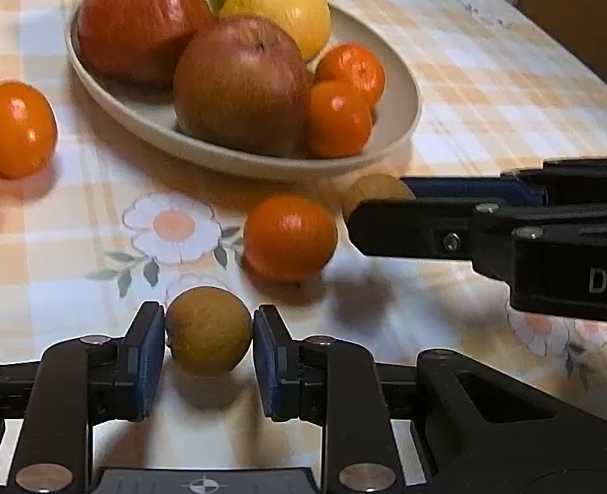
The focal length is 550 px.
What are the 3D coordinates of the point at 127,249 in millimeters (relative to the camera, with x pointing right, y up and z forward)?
(-67, -1, 201)

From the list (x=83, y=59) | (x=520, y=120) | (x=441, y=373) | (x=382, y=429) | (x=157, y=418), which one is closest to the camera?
(x=382, y=429)

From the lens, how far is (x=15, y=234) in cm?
18.7

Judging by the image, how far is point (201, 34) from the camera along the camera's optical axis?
218 mm

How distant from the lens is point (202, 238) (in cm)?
21.7

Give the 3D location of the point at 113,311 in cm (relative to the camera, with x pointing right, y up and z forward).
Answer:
(-6.6, -2.4, 18.3)

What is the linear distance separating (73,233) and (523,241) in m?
0.159

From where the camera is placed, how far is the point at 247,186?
24.5 centimetres

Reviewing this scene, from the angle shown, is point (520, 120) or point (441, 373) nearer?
point (441, 373)

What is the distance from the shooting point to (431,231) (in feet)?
0.520

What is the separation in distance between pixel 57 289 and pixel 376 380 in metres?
0.132

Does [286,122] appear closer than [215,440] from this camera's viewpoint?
No

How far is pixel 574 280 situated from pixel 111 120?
0.212 metres

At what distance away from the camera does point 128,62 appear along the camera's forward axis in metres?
0.235

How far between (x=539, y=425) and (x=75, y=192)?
7.64 inches

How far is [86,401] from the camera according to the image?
79 mm

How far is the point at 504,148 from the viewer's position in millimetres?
341

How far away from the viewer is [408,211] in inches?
6.42

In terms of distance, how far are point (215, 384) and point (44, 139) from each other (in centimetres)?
11.6

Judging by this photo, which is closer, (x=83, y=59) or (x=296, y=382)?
(x=296, y=382)

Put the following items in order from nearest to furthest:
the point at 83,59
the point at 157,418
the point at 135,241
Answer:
1. the point at 157,418
2. the point at 135,241
3. the point at 83,59

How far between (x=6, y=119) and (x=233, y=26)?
0.333ft

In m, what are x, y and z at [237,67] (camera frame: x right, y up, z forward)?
(-0.025, 0.071, 0.208)
